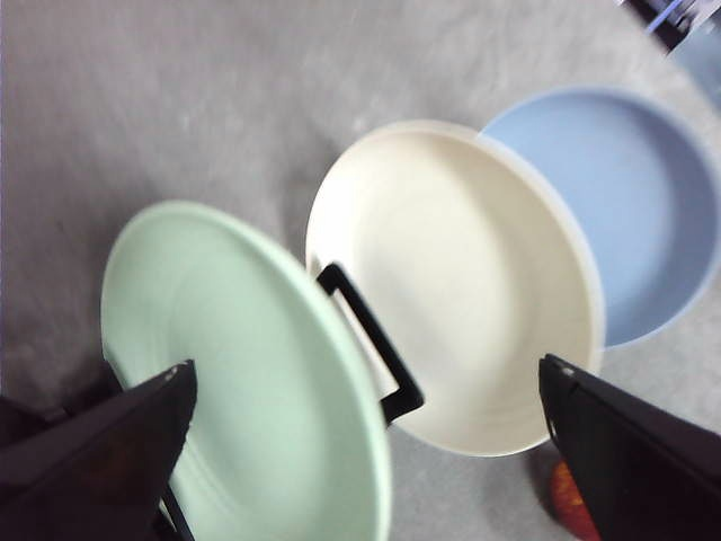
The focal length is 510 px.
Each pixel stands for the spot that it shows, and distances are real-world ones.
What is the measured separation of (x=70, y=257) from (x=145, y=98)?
150mm

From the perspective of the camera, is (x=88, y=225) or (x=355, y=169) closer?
(x=355, y=169)

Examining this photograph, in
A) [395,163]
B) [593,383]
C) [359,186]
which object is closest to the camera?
[593,383]

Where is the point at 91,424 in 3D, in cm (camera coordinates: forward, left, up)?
(9.6, 5.2, -2.8)

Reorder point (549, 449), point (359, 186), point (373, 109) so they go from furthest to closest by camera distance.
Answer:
1. point (373, 109)
2. point (549, 449)
3. point (359, 186)

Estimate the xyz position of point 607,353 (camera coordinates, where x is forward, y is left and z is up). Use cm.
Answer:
(47.7, -22.2, -7.6)

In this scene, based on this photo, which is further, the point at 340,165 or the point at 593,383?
the point at 340,165

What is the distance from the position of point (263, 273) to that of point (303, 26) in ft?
1.309

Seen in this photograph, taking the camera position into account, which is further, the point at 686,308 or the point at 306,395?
the point at 686,308

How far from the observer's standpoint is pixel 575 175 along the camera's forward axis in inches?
15.68

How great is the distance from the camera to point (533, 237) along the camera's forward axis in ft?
0.858

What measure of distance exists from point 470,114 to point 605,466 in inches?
19.33

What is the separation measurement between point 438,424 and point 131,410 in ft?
0.837

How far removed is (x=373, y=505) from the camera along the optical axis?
0.184 metres

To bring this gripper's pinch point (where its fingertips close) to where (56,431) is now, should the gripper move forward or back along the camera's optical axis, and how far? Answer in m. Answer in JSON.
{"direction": "back", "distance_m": 0.039}

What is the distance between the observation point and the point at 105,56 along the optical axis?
420 mm

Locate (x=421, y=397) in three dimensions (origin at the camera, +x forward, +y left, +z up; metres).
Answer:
(0.312, -0.032, -0.077)

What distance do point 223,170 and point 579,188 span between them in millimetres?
282

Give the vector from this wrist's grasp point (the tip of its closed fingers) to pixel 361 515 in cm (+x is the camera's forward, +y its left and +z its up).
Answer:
(5.9, 0.3, -6.4)

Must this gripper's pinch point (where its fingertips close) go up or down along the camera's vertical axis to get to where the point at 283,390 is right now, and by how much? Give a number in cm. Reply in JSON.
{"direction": "down", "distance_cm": 2.5}

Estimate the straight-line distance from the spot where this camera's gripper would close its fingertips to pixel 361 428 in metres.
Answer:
0.060

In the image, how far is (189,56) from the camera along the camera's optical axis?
0.450 meters

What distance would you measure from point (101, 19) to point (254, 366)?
1.221ft

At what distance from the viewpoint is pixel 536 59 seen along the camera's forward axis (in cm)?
62.9

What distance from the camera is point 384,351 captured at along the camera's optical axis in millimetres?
320

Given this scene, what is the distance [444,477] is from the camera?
37.5 centimetres

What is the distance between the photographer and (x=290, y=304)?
20.0 centimetres
